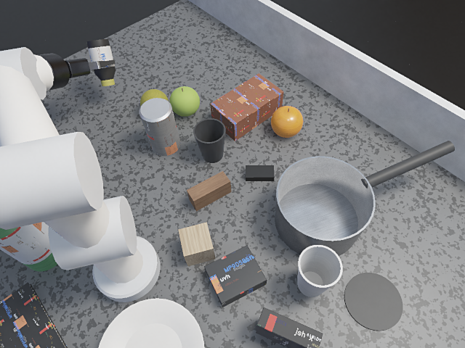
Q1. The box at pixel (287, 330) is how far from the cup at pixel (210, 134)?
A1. 0.426 meters

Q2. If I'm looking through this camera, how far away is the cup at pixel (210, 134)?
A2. 0.775 meters

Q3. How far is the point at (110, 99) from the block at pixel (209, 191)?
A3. 0.404 meters

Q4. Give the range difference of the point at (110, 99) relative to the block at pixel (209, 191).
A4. 0.208 meters

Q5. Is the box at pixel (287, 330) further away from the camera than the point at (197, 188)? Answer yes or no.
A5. no

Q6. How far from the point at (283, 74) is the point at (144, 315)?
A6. 0.664 meters

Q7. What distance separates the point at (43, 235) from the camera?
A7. 0.607 meters

